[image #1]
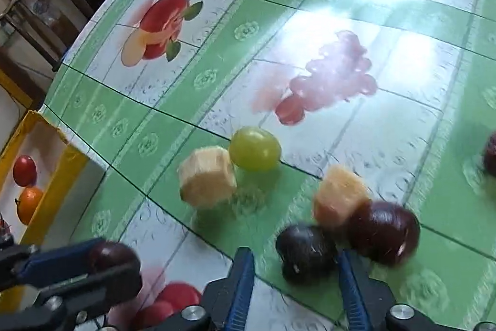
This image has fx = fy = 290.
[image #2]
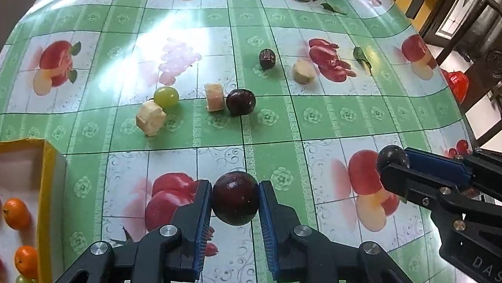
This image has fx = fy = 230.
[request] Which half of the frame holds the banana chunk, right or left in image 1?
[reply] Right
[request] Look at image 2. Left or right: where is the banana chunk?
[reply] Left
